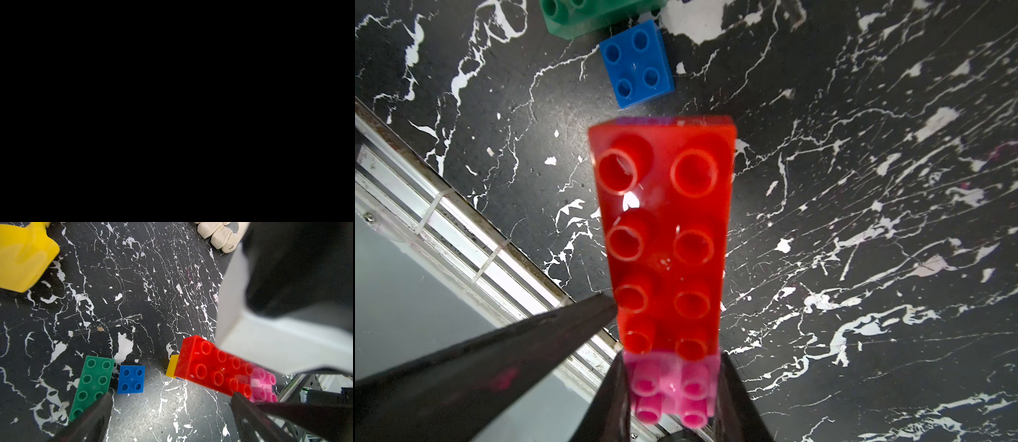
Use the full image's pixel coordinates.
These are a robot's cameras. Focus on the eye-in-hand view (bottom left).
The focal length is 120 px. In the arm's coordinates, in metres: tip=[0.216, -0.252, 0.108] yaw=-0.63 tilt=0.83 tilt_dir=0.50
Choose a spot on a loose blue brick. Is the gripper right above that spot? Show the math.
Loose blue brick: at (131, 380)
Where the gripper would land: (144, 383)
Gap right in the image ≈ -0.021 m
Gap up in the image ≈ 0.007 m
Image right, in the arm's axes = (cos(yaw), sin(yaw)) = (cos(-0.63), sin(-0.63)) = (0.808, -0.589)
Image up, in the arm's axes = (-sin(yaw), cos(yaw)) = (0.589, 0.808)
Move = gap right × image right + gap up × image up = -0.021 × (0.808, -0.589) + 0.007 × (0.589, 0.808) = (-0.013, 0.018) m
New position = tip + move = (0.216, -0.252) + (-0.013, 0.018) = (0.203, -0.234) m
Distance to move = √((-0.013)² + 0.018²) = 0.022 m
Lined up (within 0.02 m)? 0.022 ≥ 0.02, so no
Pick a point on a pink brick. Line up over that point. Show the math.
Pink brick: at (264, 385)
Where the gripper would land: (144, 383)
Gap right in the image ≈ 0.076 m
Gap up in the image ≈ 0.007 m
Image right, in the arm's axes = (cos(yaw), sin(yaw)) = (cos(-0.63), sin(-0.63)) = (0.808, -0.589)
Image up, in the arm's axes = (-sin(yaw), cos(yaw)) = (0.589, 0.808)
Move = gap right × image right + gap up × image up = 0.076 × (0.808, -0.589) + 0.007 × (0.589, 0.808) = (0.066, -0.039) m
New position = tip + move = (0.216, -0.252) + (0.066, -0.039) = (0.282, -0.291) m
Distance to move = √(0.066² + (-0.039)²) = 0.077 m
Lined up before the move (within 0.02 m)? 0.077 ≥ 0.02, so no
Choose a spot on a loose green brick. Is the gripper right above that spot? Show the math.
Loose green brick: at (91, 381)
Where the gripper would land: (144, 383)
Gap right in the image ≈ -0.065 m
Gap up in the image ≈ 0.007 m
Image right, in the arm's axes = (cos(yaw), sin(yaw)) = (cos(-0.63), sin(-0.63)) = (0.808, -0.589)
Image up, in the arm's axes = (-sin(yaw), cos(yaw)) = (0.589, 0.808)
Move = gap right × image right + gap up × image up = -0.065 × (0.808, -0.589) + 0.007 × (0.589, 0.808) = (-0.048, 0.044) m
New position = tip + move = (0.216, -0.252) + (-0.048, 0.044) = (0.168, -0.208) m
Distance to move = √((-0.048)² + 0.044²) = 0.065 m
Lined up (within 0.02 m)? 0.065 ≥ 0.02, so no
